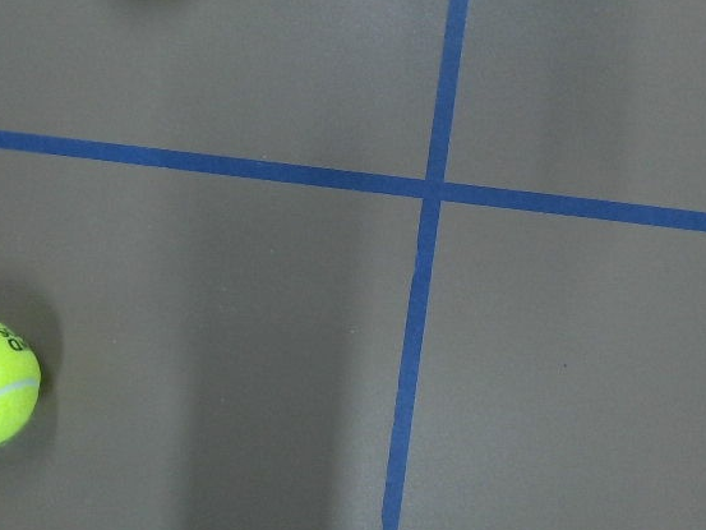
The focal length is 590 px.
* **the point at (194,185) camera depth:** 32.8 centimetres.
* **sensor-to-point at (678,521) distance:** 31.1 centimetres.
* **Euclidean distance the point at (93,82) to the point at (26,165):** 6.1 centimetres.
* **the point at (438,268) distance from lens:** 31.7 centimetres.
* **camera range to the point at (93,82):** 33.1 centimetres.
